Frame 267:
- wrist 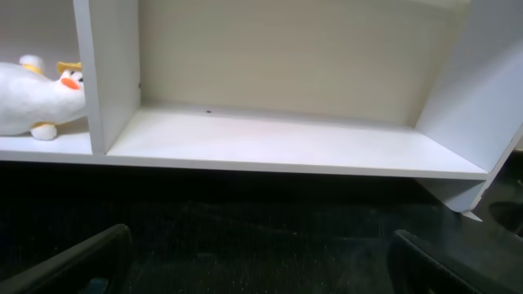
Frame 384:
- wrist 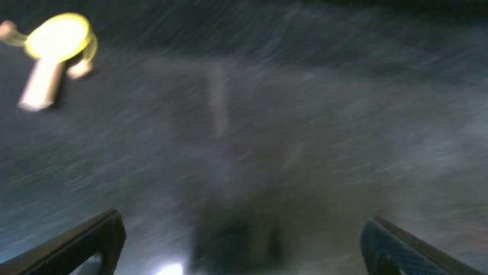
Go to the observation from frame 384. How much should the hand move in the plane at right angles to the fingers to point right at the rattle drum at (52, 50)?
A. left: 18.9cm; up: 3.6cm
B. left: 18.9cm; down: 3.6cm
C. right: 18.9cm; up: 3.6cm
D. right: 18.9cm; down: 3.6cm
A.
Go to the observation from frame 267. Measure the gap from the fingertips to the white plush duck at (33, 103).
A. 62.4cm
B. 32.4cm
B.
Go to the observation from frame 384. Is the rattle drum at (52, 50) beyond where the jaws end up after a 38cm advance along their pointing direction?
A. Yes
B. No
B.
